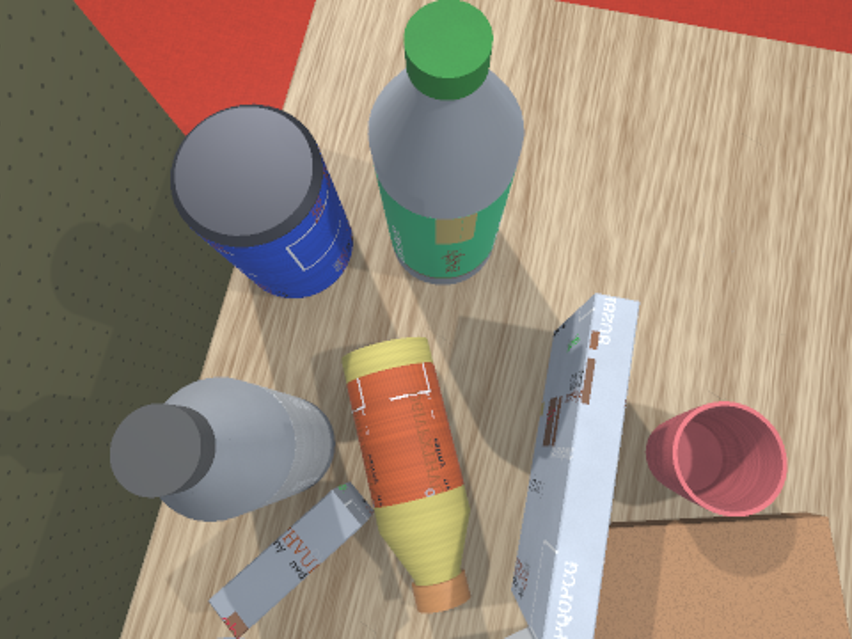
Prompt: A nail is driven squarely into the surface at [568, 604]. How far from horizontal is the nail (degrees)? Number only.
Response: 90

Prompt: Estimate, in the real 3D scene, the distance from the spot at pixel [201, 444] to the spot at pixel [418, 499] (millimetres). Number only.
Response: 140

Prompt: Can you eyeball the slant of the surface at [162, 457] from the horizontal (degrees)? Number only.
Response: 0

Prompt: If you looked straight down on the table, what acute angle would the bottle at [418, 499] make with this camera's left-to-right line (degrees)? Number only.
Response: 76

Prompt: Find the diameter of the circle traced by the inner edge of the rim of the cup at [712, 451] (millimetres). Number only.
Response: 52

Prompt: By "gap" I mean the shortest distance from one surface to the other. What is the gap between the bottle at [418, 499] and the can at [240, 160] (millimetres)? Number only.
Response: 50

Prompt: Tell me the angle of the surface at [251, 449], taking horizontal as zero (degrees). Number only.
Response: 65

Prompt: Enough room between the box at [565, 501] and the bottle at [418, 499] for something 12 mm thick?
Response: Yes.

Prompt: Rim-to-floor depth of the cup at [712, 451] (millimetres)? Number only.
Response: 51

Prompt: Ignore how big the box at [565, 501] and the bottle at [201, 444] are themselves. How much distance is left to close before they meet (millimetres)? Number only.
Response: 119

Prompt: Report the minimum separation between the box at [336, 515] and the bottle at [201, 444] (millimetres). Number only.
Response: 12

